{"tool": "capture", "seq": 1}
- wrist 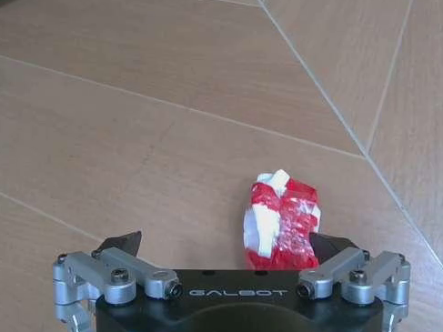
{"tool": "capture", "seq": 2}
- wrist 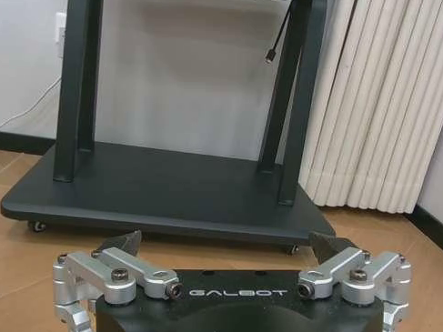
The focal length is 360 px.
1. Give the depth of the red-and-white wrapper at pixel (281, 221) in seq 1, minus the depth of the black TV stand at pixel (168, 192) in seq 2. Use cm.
-57.6 cm.
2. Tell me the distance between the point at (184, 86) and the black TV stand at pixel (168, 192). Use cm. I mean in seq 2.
38.5 cm.
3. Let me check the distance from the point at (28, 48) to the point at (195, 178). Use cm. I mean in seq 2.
61.3 cm.
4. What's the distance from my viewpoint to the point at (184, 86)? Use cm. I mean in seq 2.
107.0 cm.
